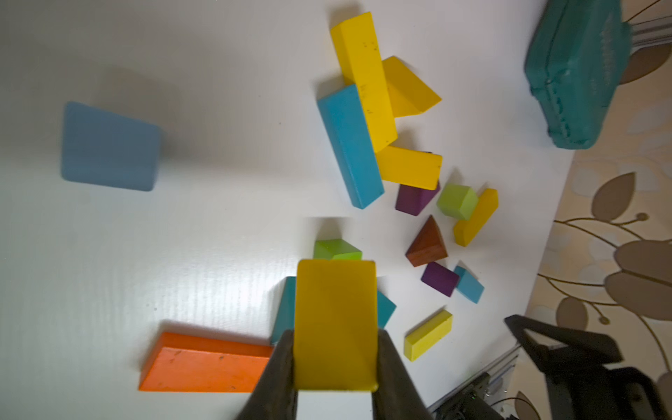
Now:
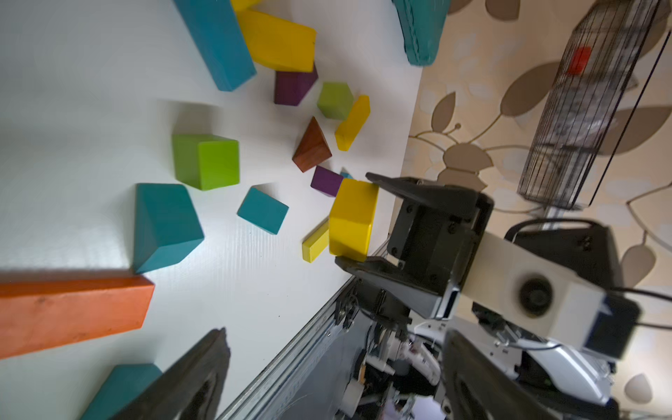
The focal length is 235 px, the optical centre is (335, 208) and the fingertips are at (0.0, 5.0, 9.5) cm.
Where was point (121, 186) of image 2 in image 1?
[276, 278]
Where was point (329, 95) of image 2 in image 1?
[449, 198]
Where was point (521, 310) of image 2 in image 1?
out of view
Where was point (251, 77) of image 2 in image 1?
[379, 196]
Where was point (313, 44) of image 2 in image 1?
[439, 167]
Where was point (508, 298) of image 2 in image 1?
out of view
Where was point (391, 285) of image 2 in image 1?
out of view
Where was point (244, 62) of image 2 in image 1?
[376, 186]
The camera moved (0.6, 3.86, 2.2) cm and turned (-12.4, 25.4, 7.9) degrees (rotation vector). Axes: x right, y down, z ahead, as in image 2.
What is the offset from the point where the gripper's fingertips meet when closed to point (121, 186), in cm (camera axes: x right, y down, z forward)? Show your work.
Same point in image 1: (276, 278)
Lens distortion: small, but non-square pixels can throw off triangulation
Depth by eye ≈ 13.9 cm
Right of the camera = (x - centre x) * depth / focal length = (121 - 335) * 13.9 / 235 = -12.7 cm
Down from the camera = (y - centre y) * depth / focal length = (186 - 208) * 13.9 / 235 = -1.3 cm
Offset = (right, down, depth) - fingertips = (-12.7, -1.3, 13.9) - (0.0, 5.0, 9.5) = (-12.7, -6.3, 4.4) cm
Between the fingers? no
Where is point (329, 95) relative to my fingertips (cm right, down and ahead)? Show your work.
Same point in image 1: (449, 198)
Lens distortion: small, but non-square pixels can throw off triangulation
Depth by eye ≈ 27.6 cm
Right of the camera ≈ -0.6 cm
Down from the camera ≈ -12.5 cm
Offset = (right, down, depth) - fingertips = (-0.6, -12.5, 27.6) - (0.0, 5.0, 9.5) = (-0.6, -17.5, 18.1) cm
Between the fingers? no
